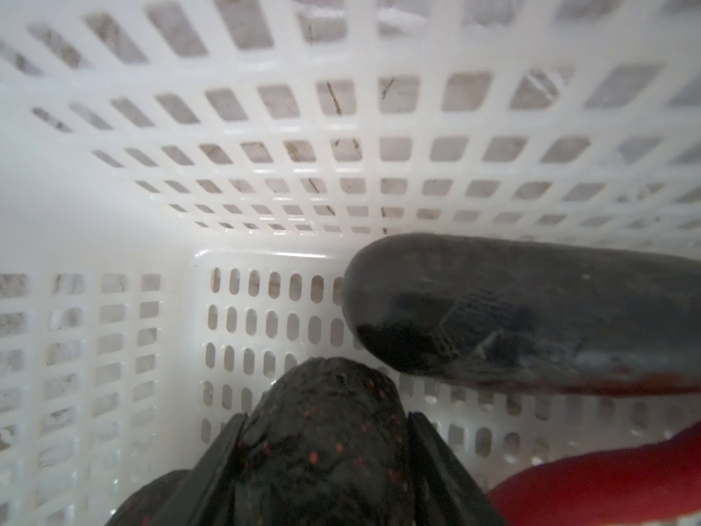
sensor-to-red chili seen at <624, 473> distance ... 9.1 cm
the surface at <502, 180> range from camera ... 6.9 cm
the surface at <385, 377> z-depth ... 9.1 cm
direct distance the surface at <414, 222>–the red chili seen at <624, 473> ... 9.0 cm
the surface at <111, 282> z-depth ... 10.2 cm
the surface at <101, 183> distance from lens ... 8.4 cm
distance camera to the surface at <245, 464> ... 7.0 cm
